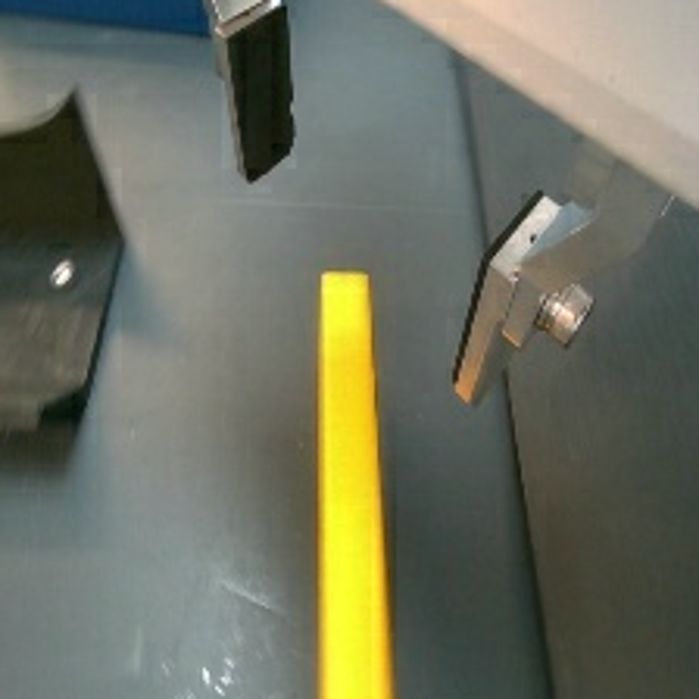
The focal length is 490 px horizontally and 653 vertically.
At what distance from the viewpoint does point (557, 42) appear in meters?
0.064

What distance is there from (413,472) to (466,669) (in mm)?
65

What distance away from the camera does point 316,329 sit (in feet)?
0.845

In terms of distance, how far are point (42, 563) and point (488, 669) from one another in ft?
0.613

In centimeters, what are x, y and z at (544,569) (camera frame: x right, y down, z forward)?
(8.0, 6.8, 20.2)

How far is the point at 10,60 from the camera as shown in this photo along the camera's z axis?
0.332 m

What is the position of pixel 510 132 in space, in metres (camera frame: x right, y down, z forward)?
(0.096, -0.098, 0.293)

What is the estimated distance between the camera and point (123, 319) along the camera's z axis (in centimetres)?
25.2

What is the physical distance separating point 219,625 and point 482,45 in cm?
18.5

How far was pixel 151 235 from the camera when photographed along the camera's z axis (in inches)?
10.86

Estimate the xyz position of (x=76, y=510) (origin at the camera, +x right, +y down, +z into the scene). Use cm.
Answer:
(-12.0, 5.3, 21.0)

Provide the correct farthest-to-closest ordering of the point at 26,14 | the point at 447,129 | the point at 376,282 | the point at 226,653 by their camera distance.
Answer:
the point at 26,14 > the point at 447,129 > the point at 376,282 > the point at 226,653

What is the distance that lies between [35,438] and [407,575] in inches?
6.93

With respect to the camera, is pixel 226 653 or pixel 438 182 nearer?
pixel 226 653

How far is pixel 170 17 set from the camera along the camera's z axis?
34.8 centimetres

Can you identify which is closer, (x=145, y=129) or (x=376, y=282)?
(x=376, y=282)

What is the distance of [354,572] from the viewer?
0.157m

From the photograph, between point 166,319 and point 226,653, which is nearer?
point 226,653

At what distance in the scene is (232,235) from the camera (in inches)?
11.02

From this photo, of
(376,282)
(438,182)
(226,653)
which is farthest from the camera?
(438,182)

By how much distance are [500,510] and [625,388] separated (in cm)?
6.6

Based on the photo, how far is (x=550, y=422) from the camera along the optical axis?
0.719 feet

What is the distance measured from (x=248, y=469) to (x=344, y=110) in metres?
0.202
